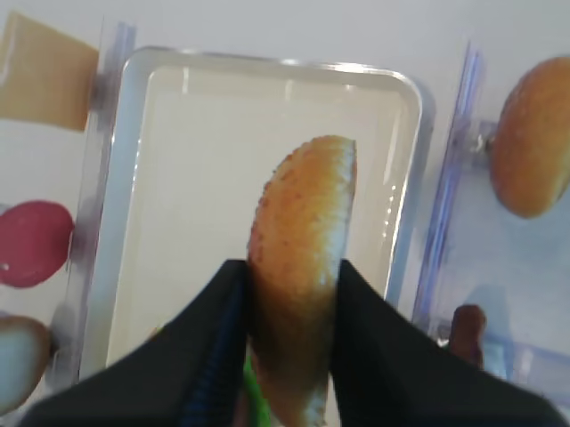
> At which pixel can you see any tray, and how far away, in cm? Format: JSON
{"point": [405, 190], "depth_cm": 31.8}
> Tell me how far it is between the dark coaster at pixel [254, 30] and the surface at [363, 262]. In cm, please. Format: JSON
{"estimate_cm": null}
